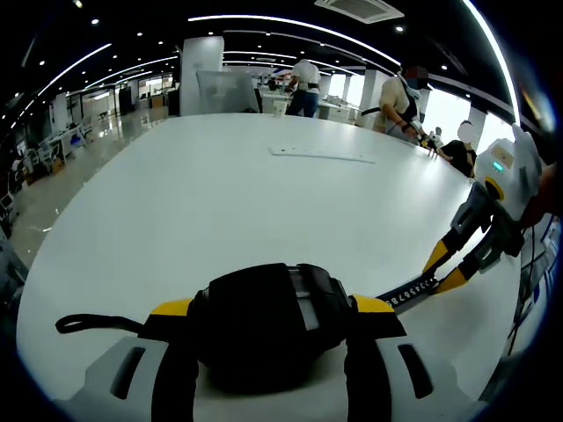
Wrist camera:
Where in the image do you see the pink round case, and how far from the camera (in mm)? I'd need a view that shows the pink round case, and this one doesn't.
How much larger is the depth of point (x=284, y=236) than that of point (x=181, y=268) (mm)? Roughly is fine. Approx. 55 millimeters
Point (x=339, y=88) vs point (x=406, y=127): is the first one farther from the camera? Yep
